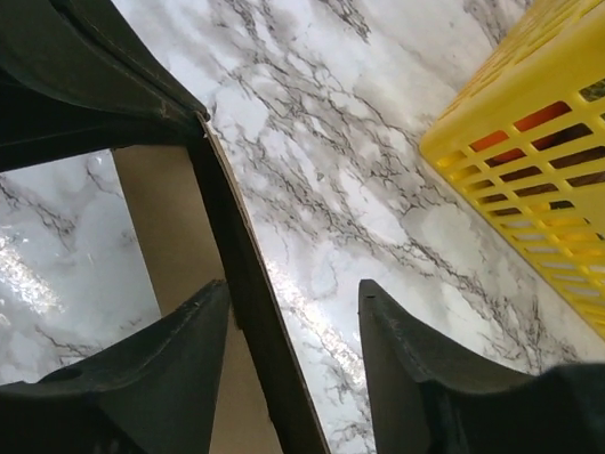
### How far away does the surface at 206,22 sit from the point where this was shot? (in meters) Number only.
0.328

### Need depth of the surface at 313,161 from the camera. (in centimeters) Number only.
34.0

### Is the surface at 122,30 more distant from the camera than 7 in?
no

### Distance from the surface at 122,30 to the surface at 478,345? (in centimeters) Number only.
34.3

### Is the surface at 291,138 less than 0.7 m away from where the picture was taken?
yes

